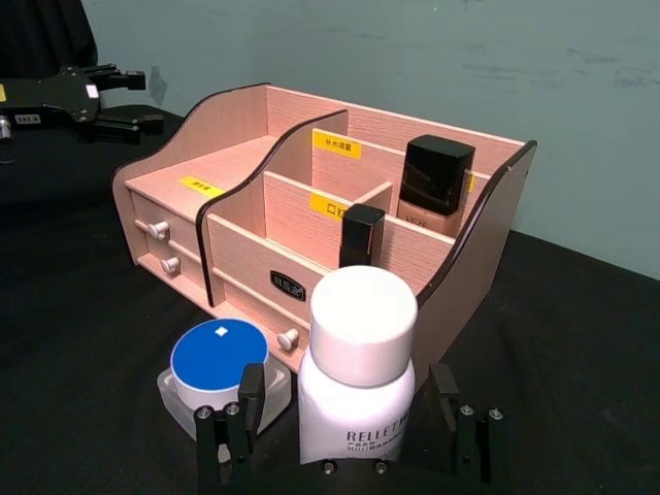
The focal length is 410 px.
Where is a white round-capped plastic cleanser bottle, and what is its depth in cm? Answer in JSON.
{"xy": [355, 383], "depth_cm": 13.2}
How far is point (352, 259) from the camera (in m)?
0.235
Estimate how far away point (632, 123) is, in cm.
36.1
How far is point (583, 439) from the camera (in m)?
0.248
